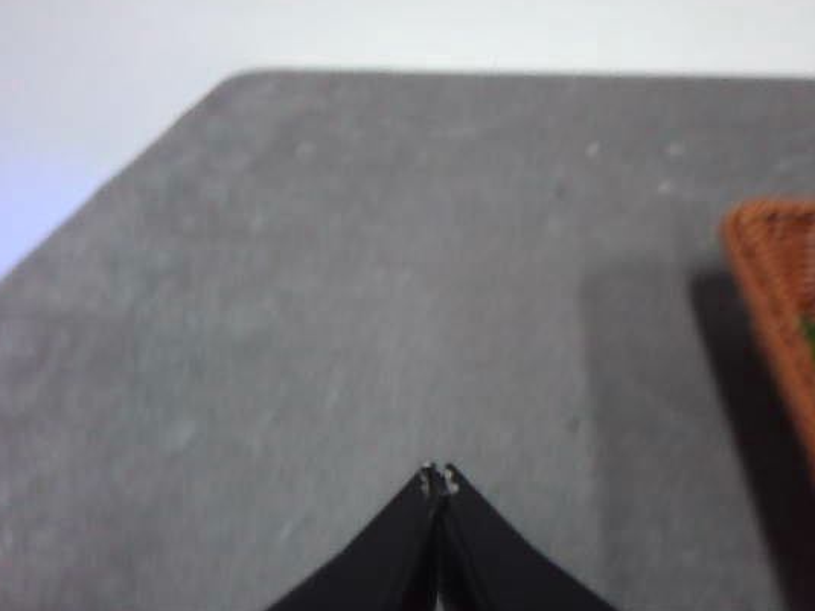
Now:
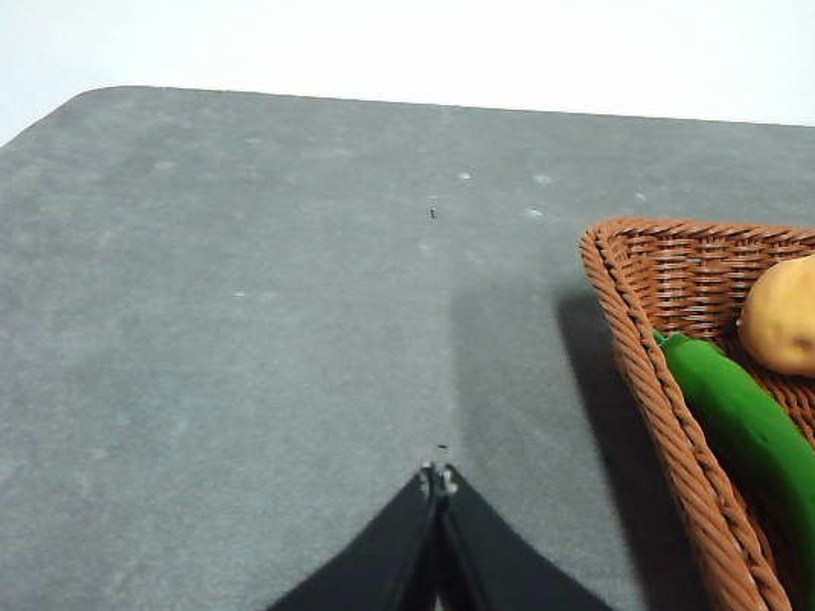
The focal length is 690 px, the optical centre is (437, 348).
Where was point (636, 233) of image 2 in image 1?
[779, 217]
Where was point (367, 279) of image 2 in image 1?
[498, 258]
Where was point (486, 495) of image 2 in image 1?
[618, 474]
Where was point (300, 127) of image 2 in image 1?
[429, 104]
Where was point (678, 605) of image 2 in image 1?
[814, 592]
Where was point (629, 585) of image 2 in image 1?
[763, 570]
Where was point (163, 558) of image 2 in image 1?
[325, 515]
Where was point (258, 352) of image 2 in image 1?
[398, 330]
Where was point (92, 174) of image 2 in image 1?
[242, 159]
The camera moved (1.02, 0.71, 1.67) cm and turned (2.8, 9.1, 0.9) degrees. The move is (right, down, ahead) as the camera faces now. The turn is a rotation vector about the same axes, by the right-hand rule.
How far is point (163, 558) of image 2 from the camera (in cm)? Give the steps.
In image 1: (325, 515)
Lens distortion: small
With the camera's turn undone = (325, 515) rotated by (-2.8, -9.1, -0.9) degrees = (209, 561)
Shift in x = 209 - 163 = 46 px
Pixels from centre = 209 - 437 = -228 px
Depth = (focal length · move right - pixels from centre · move ahead) / shift = (690 · 1.02 - (-228) · 1.67) / 46 = (703.8 - (-380.76)) / 46 = 1084.56 / 46 = 23.6 cm
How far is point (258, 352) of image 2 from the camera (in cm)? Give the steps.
In image 1: (398, 330)
Lens distortion: small
With the camera's turn undone = (398, 330) rotated by (-2.8, -9.1, -0.9) degrees = (286, 365)
Shift in x = 286 - 258 = 28 px
Pixels from centre = 286 - 437 = -151 px
Depth = (focal length · move right - pixels from centre · move ahead) / shift = (690 · 1.02 - (-151) · 1.67) / 28 = (703.8 - (-252.17)) / 28 = 955.97 / 28 = 34.1 cm
